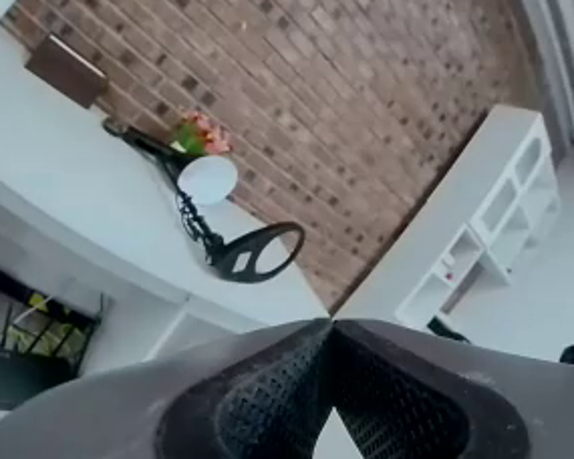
| nearer item, the spot at (466, 294) vs the spot at (397, 27) | the spot at (397, 27) |
| nearer item, the spot at (200, 230) vs the spot at (371, 242) | the spot at (200, 230) |
| nearer item, the spot at (210, 244) vs the spot at (456, 162) | the spot at (210, 244) |
| the spot at (51, 111) depth from viewpoint | 0.530 m |
| the spot at (210, 244) distance from the spot at (397, 27) | 1.070 m |
| distance from the spot at (456, 162) to the spot at (371, 242) | 0.619 m |
| 3D distance between the spot at (51, 111) and the spot at (466, 294) | 2.382 m |
